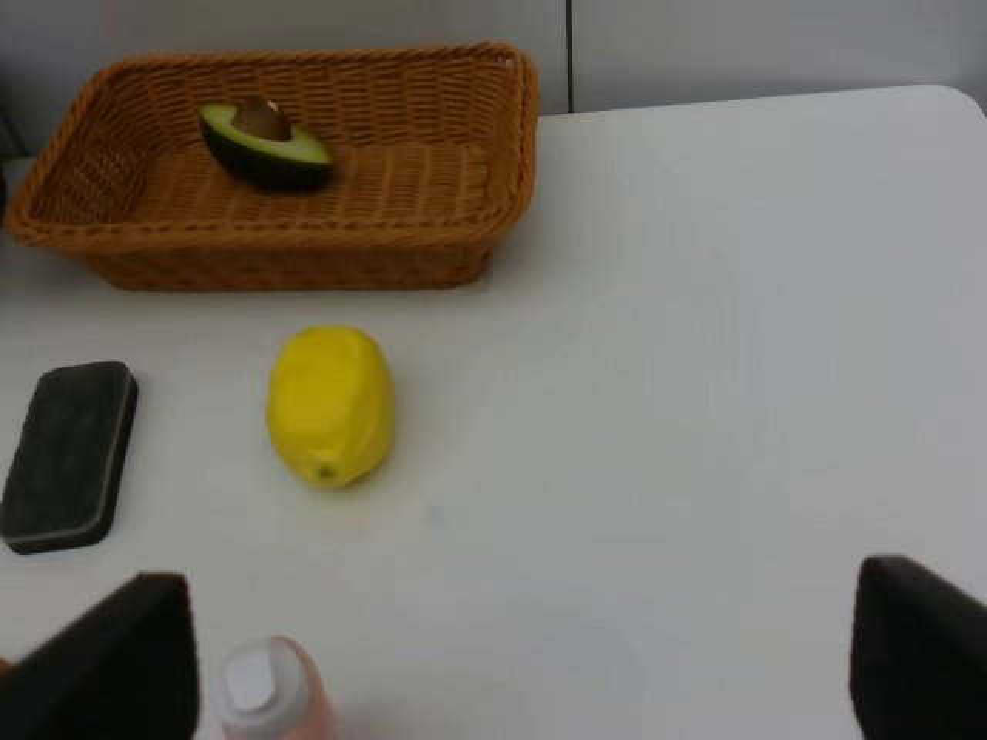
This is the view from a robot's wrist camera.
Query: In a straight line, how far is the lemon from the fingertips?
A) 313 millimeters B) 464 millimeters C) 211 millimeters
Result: A
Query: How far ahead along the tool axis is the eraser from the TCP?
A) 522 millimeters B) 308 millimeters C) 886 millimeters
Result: B
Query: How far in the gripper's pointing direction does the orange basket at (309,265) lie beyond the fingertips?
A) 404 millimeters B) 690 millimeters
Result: A
